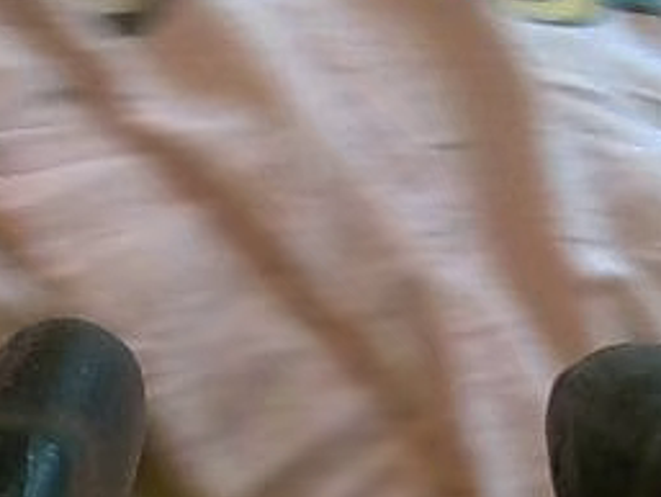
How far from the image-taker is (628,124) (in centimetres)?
33.9

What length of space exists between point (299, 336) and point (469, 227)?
0.073 meters

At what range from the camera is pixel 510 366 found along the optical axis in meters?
0.265

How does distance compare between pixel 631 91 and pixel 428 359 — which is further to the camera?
pixel 631 91

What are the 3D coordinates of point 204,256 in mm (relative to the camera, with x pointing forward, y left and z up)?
(238, 30, -2)

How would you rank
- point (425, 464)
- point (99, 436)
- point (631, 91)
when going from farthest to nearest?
point (631, 91)
point (425, 464)
point (99, 436)

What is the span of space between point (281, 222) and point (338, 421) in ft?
0.163

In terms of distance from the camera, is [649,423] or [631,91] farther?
[631,91]

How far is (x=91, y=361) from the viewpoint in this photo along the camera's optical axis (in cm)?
9.4

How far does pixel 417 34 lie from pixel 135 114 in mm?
115

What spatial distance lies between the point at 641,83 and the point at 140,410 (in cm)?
29.0

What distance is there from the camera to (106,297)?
221 mm

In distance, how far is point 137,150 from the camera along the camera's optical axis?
243 millimetres

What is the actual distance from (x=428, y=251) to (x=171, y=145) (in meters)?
0.073

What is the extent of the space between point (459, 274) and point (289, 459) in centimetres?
7.5

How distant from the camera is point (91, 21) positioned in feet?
0.850

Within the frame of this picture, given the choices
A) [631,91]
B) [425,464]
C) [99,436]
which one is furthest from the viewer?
[631,91]

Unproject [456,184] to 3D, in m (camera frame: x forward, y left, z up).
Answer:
(0.298, -0.035, 0.018)

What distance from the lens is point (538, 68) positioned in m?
0.334

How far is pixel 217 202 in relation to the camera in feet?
0.805

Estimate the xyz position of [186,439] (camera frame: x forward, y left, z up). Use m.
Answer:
(0.221, 0.032, -0.042)

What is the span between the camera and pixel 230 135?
256mm
